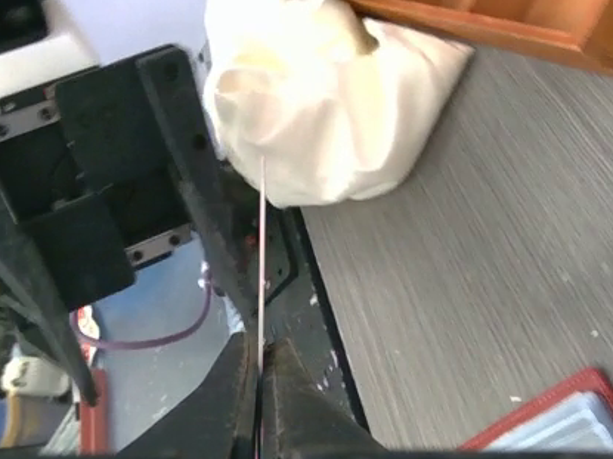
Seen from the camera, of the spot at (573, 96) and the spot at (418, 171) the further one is the spot at (418, 171).
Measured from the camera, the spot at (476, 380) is 380 millimetres away.
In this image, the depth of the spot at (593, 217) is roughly 345 millimetres.
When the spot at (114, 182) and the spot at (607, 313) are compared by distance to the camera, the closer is the spot at (114, 182).
